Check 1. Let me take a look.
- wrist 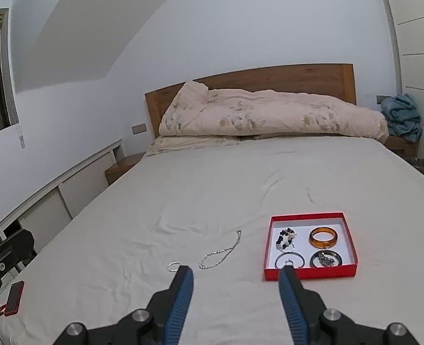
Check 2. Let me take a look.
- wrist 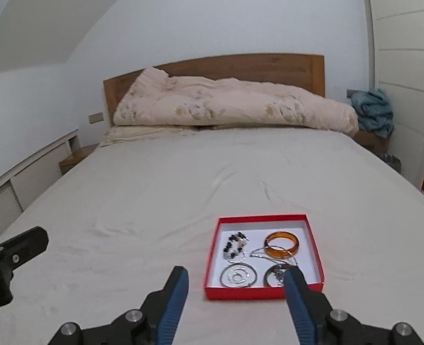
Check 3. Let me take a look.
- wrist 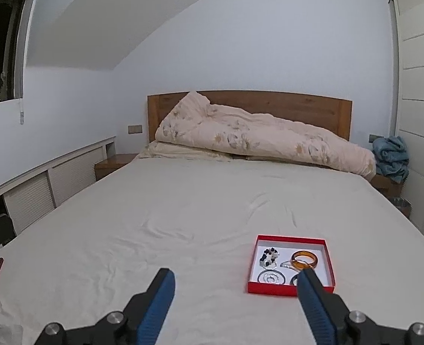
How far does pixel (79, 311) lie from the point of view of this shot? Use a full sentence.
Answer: From where the picture was taken, pixel (79, 311) is about 0.400 metres away.
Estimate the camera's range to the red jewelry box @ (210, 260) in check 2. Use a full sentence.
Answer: Relative to the camera, the red jewelry box @ (210, 260) in check 2 sits at a depth of 0.426 metres.
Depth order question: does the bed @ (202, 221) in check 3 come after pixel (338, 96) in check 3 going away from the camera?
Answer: no
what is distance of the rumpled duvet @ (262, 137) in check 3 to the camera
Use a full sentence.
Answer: From the lens, the rumpled duvet @ (262, 137) in check 3 is about 1.556 metres away.
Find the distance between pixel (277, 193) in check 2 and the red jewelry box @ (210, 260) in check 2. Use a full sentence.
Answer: distance from pixel (277, 193) in check 2 to the red jewelry box @ (210, 260) in check 2 is roughly 0.327 metres
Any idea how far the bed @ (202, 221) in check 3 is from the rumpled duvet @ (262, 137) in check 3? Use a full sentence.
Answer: The direct distance between the bed @ (202, 221) in check 3 and the rumpled duvet @ (262, 137) in check 3 works out to 0.930 metres.
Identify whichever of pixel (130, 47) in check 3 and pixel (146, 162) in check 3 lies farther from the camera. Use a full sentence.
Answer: Checking pixel (130, 47) in check 3 against pixel (146, 162) in check 3, the farther from the camera turns out to be pixel (130, 47) in check 3.
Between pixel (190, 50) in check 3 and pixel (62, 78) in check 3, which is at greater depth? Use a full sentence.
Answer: Between pixel (190, 50) in check 3 and pixel (62, 78) in check 3, the one lying at greater depth is pixel (190, 50) in check 3.
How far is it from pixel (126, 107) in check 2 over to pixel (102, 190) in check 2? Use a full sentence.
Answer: As the crow flies, pixel (126, 107) in check 2 to pixel (102, 190) in check 2 is 0.895 metres.
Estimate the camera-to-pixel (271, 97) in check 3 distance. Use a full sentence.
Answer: From where the picture was taken, pixel (271, 97) in check 3 is about 1.849 metres away.
